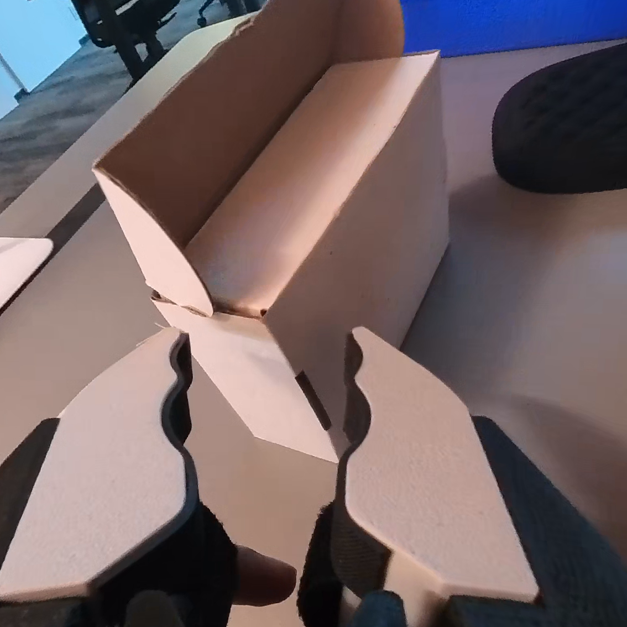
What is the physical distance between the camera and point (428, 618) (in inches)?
2.42

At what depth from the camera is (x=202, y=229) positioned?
16.6 cm

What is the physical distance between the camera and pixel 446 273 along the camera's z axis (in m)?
0.267

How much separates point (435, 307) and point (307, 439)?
4.19 inches

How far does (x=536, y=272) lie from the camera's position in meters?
0.250

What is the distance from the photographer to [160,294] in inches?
6.10

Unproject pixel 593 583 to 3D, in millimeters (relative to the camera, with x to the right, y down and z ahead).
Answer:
(38, 38, 62)

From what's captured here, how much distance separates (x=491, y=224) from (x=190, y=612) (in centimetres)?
26.1

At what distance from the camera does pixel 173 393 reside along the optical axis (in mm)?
94

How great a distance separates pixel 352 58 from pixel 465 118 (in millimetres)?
177

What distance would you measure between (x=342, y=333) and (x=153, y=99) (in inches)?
24.34

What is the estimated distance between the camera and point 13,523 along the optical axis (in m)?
0.062

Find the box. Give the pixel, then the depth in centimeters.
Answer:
(318, 202), 16.0 centimeters

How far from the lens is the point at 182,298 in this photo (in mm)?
146

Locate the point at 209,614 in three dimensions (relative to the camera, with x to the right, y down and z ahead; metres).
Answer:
(-0.044, 0.128, 0.171)
